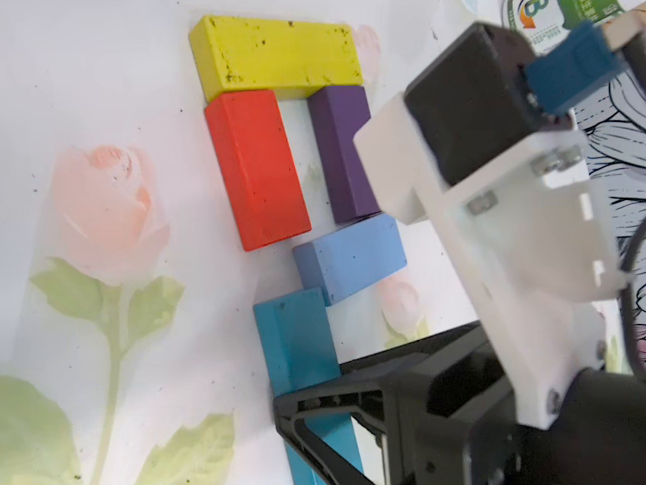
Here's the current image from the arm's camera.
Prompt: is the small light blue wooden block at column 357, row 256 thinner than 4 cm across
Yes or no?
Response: yes

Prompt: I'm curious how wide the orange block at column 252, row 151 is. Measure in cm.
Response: 3.1 cm

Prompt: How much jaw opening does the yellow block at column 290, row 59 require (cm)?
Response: 3.2 cm

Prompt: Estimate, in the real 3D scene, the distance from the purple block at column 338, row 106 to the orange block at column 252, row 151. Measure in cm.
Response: 6.1 cm

